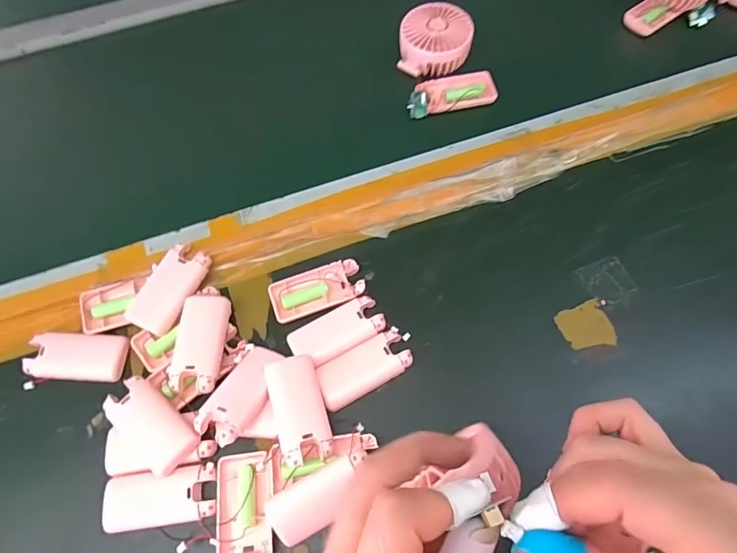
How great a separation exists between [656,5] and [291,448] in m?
0.69

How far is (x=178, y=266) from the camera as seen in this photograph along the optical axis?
0.45 meters

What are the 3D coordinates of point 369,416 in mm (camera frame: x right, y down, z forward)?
(2, 131, 411)

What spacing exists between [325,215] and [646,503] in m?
0.40

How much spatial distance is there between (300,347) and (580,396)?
273 mm

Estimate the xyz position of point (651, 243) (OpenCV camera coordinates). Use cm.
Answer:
(30.1, -3.5, 46.7)

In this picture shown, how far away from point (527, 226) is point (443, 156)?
4.88 inches

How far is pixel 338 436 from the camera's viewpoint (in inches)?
15.32

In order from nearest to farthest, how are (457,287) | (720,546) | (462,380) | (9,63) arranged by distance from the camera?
(720,546) → (462,380) → (457,287) → (9,63)

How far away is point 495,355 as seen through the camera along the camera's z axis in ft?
1.41

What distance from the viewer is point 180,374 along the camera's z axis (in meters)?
0.40

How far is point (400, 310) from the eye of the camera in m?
0.46

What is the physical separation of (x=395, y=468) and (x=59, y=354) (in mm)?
405

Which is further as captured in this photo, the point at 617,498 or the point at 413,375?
the point at 413,375

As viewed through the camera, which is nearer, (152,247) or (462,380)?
(462,380)

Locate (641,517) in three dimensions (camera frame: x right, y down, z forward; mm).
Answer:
(92, 81, 144)

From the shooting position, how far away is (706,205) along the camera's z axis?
18.99 inches

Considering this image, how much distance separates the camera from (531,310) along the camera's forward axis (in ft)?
1.47

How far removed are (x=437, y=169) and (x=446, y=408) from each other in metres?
0.26

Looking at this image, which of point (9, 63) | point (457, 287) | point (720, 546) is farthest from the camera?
point (9, 63)

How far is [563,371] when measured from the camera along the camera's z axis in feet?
1.39

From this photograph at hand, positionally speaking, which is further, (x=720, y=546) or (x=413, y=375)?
(x=413, y=375)

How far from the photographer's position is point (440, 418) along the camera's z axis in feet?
1.32
